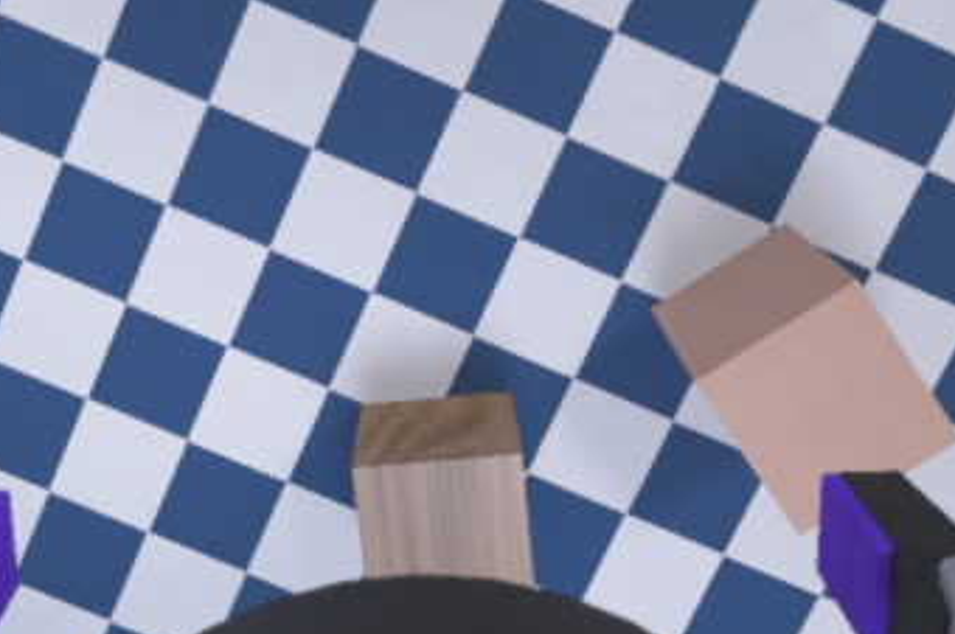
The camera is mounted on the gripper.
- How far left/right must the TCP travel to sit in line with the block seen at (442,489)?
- From here, 7mm to the right.
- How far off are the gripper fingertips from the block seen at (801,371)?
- The fingertips are 131mm from the block seen at (801,371).
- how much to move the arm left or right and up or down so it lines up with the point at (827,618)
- Needs 115mm to the right and 110mm down to point at the point at (827,618).
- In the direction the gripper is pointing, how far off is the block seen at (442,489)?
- Roughly 112mm.
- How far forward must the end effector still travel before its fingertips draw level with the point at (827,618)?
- 147mm ahead.
